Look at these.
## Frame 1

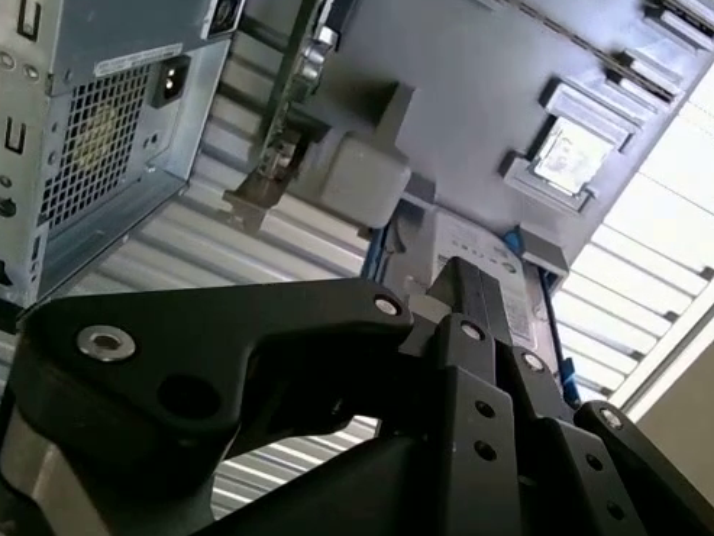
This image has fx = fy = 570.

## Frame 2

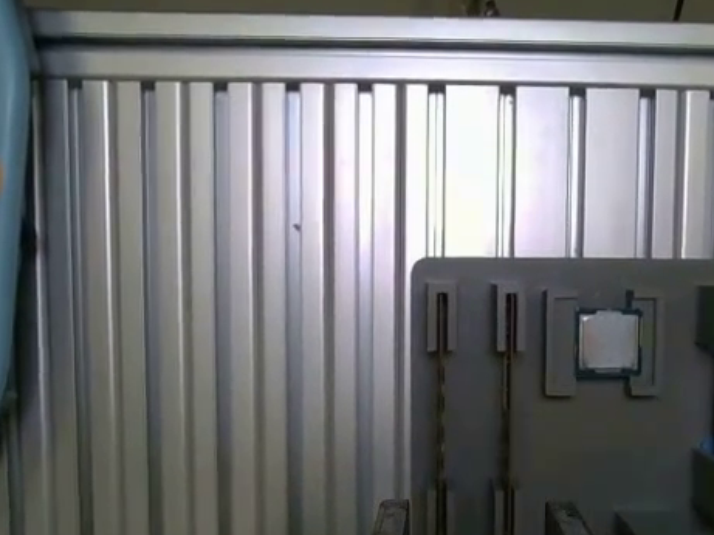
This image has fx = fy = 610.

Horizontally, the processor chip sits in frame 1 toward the right.
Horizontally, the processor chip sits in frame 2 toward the right.
